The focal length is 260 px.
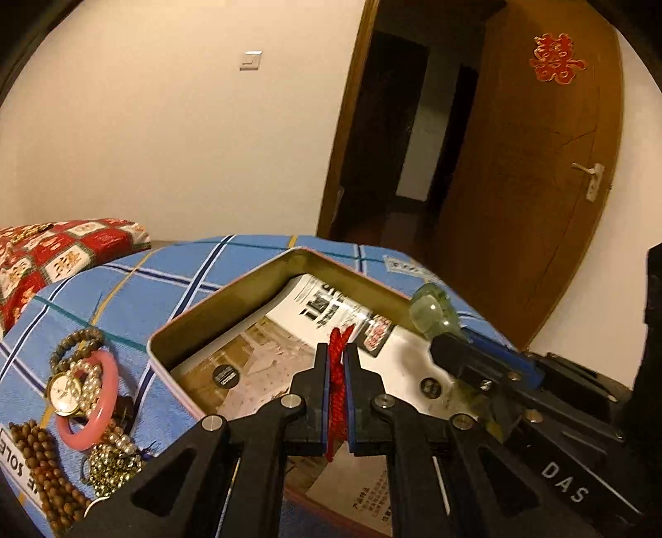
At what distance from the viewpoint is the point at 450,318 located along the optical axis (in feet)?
0.41

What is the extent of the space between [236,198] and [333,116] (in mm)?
600

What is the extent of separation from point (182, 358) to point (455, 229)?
59.49 inches

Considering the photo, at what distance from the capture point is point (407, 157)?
8.349 ft

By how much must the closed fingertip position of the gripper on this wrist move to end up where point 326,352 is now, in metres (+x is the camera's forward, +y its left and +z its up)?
(-0.023, 0.003, 0.006)

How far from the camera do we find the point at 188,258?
234 mm

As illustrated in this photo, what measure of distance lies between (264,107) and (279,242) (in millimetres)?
968

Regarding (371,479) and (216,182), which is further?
(216,182)

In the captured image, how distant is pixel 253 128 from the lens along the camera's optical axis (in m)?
0.93

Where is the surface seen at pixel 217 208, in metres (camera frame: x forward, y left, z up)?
(1.128, 0.576, 0.381)

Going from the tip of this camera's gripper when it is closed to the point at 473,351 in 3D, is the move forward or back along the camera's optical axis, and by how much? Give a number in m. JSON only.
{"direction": "back", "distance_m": 0.030}

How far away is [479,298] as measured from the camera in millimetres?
1122

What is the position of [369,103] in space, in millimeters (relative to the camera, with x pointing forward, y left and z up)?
(2108, -366, 1860)

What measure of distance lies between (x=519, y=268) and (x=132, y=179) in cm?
188.1

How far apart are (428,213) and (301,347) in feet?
10.34

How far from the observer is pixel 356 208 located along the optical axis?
2.53 meters

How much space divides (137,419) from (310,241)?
10.04 inches

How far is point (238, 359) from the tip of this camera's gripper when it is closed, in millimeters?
76

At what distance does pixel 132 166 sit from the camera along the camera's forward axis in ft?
2.88

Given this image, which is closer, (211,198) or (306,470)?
(306,470)

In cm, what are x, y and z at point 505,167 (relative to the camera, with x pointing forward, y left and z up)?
(91.4, -81.9, 56.2)

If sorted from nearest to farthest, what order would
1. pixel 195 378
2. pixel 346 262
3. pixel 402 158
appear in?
pixel 195 378 → pixel 346 262 → pixel 402 158

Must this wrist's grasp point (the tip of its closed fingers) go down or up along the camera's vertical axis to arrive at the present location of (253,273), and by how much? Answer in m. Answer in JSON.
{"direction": "up", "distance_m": 0.043}

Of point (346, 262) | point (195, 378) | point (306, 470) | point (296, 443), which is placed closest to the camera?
point (296, 443)

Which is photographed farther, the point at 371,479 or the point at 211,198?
the point at 211,198

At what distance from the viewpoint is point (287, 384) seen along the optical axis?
0.16 metres

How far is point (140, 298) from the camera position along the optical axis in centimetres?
17.8
